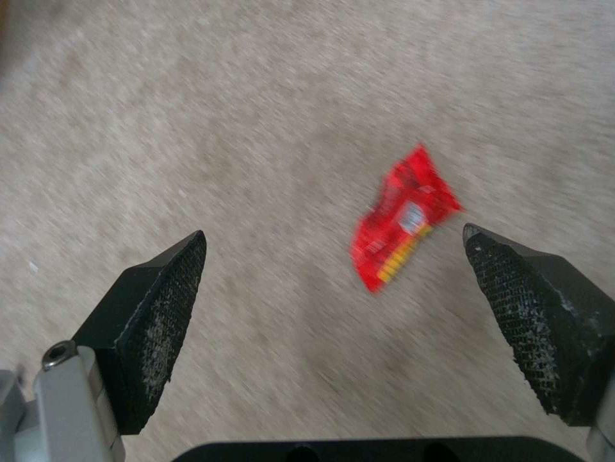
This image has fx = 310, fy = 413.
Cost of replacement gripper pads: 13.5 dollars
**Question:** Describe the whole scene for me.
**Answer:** A small, shiny red packet with some yellow on it lies on a beige-grey carpet. Two dark gripper fingers reach in from the left and right sides of the view. The picture is slightly blurry.

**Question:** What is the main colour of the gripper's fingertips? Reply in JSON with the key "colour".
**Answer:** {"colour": "black"}

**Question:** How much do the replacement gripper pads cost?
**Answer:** The replacement gripper pads cost 13.5 dollars.

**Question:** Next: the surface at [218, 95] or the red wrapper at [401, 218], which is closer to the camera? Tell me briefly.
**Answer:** That's the red wrapper at [401, 218].

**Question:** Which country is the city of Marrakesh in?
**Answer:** Morocco

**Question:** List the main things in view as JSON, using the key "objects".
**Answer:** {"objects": ["small red packet", "carpet", "gripper fingers"]}

